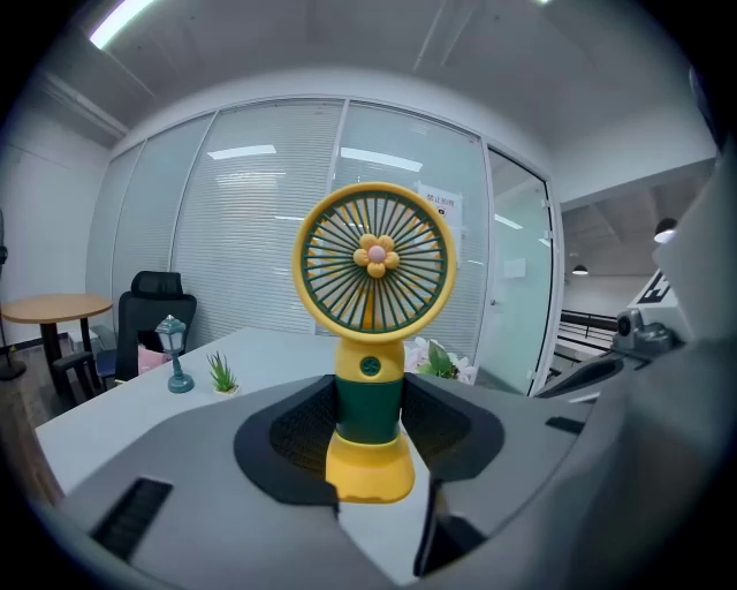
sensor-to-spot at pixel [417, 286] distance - 7.9 centimetres
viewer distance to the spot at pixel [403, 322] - 7.9 centimetres
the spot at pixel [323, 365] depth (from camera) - 58.2 centimetres
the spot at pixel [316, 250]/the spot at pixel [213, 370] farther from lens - the spot at pixel [213, 370]
